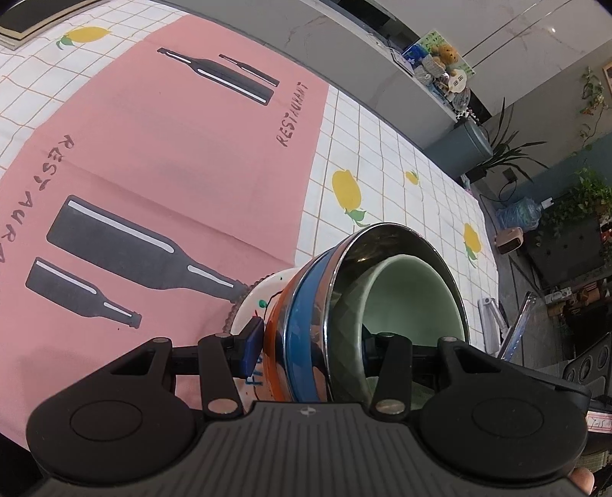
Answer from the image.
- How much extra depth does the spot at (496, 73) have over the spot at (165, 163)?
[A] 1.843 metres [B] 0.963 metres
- B
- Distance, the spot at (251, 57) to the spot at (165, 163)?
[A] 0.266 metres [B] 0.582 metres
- A
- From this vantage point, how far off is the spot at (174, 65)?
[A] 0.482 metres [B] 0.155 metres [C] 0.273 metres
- C
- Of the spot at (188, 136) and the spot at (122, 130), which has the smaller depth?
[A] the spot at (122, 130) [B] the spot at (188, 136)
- A
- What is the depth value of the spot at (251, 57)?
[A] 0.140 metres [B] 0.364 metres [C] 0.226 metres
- B
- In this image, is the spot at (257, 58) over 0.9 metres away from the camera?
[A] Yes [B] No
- B
